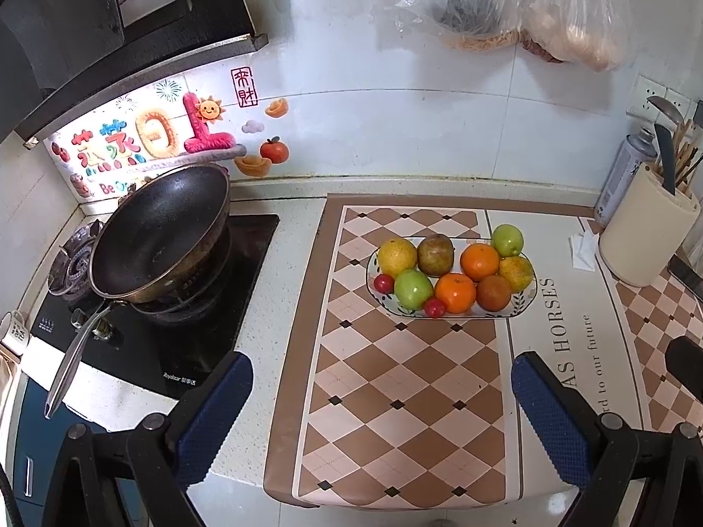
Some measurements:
If this photo were flipped top-to-bottom, would the black wok be to the right or left of the yellow citrus?
A) left B) right

A

When the brown fruit near (435,254) is pulled away from the black wok, which side of the brown fruit near (435,254) goes first, right or left?
A) right B) left

A

